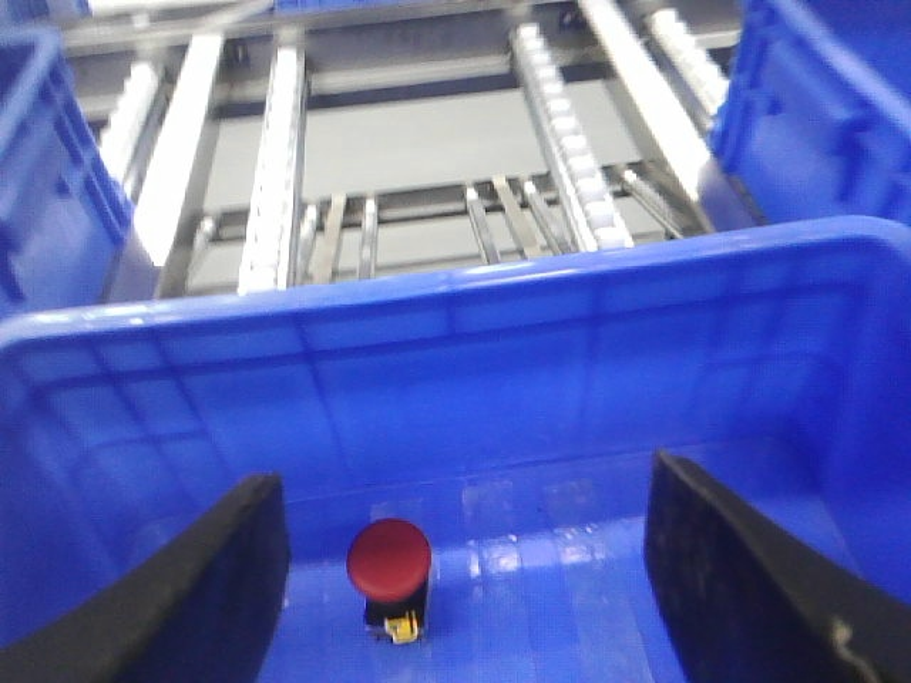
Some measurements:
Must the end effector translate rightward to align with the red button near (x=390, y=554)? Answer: no
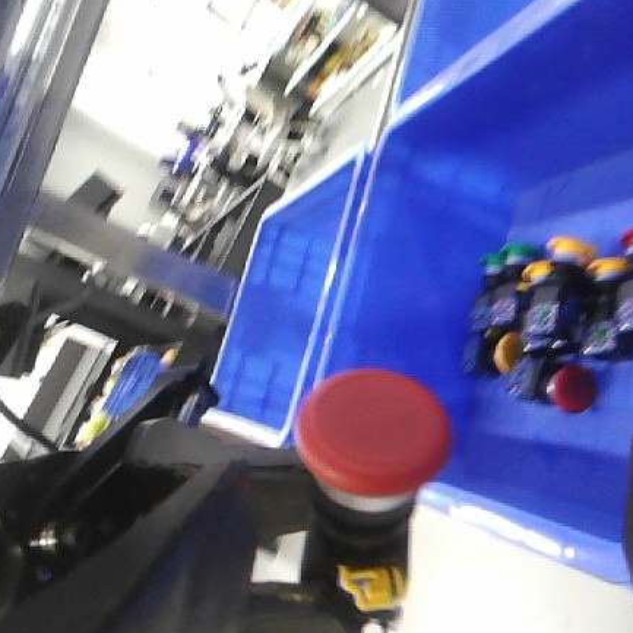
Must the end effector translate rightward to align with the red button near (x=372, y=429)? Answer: no
